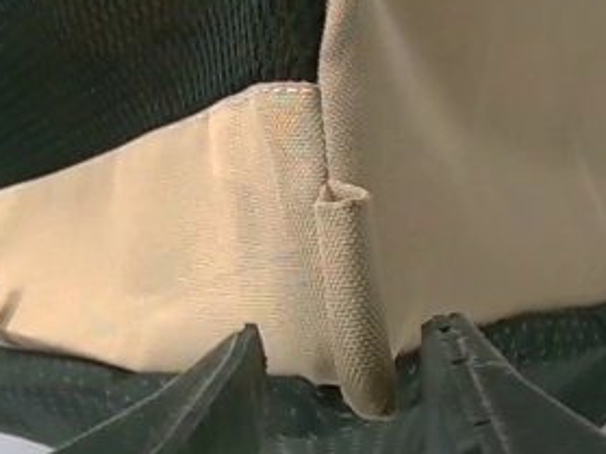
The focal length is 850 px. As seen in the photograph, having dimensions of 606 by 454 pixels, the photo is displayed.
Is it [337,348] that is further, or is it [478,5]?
[478,5]

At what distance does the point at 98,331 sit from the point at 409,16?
0.12 m

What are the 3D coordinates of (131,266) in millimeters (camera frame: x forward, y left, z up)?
(232, 45, -10)

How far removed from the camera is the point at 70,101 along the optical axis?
0.787 feet

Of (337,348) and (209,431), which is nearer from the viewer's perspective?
(209,431)

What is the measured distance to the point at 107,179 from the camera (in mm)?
241

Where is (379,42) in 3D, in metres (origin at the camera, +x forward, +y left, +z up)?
(0.182, -0.017, 0.040)

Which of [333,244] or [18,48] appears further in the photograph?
[18,48]

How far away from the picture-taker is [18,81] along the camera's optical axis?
0.25 meters

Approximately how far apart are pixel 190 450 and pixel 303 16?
4.24 inches

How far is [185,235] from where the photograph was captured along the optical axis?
210 millimetres

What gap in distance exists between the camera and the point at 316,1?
0.581 feet

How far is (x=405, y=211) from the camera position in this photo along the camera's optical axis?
0.617ft

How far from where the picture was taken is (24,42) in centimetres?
23.7

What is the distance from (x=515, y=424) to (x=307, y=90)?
0.333 ft

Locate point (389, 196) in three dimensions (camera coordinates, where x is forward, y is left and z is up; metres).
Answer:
(0.183, -0.019, 0.007)

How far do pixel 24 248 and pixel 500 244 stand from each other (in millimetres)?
148

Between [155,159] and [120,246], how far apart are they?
29 millimetres

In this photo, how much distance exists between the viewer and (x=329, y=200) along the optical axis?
6.50 inches

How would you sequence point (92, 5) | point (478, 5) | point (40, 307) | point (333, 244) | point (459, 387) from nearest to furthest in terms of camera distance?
point (459, 387), point (333, 244), point (92, 5), point (478, 5), point (40, 307)

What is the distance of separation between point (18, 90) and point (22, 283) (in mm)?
61

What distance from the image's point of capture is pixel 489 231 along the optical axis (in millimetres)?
229

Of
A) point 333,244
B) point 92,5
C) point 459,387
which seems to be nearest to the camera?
point 459,387
